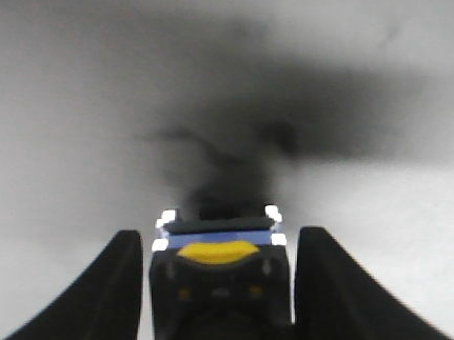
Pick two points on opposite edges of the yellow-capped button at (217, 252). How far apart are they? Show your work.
Real size ≈ 1.6 cm
Endpoints: (179, 254), (258, 251)
Size in the image = √((258 - 179)² + (254 - 251)²) = 79 px
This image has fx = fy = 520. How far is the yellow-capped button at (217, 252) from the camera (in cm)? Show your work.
Depth = focal length × real size / size in the image = 520 × 1.6 / 79 = 10.5 cm
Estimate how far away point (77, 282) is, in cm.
9.2
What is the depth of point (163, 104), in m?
0.150
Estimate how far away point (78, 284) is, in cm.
9.1
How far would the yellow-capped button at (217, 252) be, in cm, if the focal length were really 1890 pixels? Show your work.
Depth = focal length × real size / size in the image = 1890 × 1.6 / 79 = 38.3 cm
